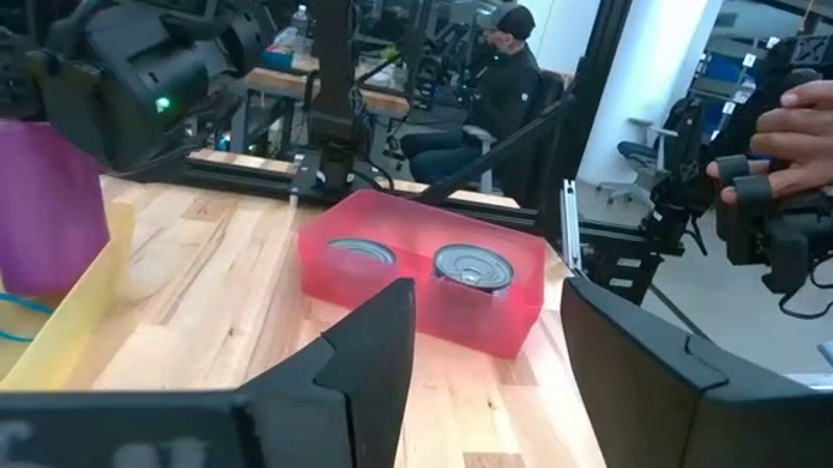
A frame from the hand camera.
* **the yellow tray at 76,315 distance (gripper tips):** 14.1 inches.
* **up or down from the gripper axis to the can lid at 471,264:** Down.
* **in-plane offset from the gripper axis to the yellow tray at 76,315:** Left: 11.1 inches / down: 4.8 inches.
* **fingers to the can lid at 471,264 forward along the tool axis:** 13.4 inches.
